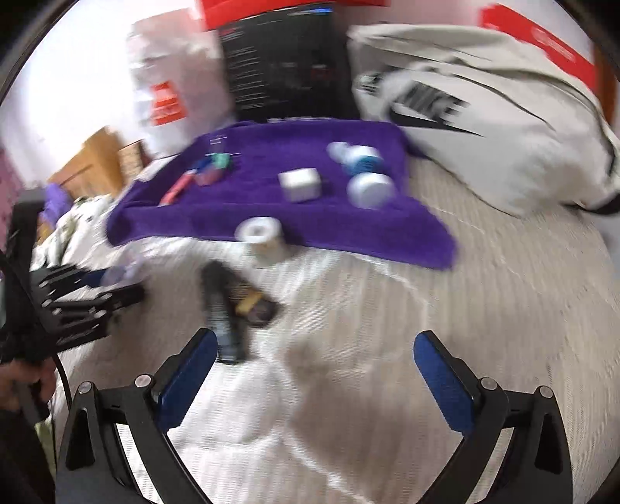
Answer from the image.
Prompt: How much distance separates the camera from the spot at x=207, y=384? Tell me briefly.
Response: Roughly 13.6 cm from the viewpoint.

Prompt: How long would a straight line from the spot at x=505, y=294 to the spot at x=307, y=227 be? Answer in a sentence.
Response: The distance is about 17.3 cm.

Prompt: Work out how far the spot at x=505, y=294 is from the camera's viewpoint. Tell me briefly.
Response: Around 14.8 cm.

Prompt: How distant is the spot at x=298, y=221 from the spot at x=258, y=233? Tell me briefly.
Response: Around 3.2 cm.

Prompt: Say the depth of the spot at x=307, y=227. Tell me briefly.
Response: Estimated at 18.4 cm.

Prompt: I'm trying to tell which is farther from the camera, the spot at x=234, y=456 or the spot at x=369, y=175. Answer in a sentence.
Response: The spot at x=369, y=175 is more distant.

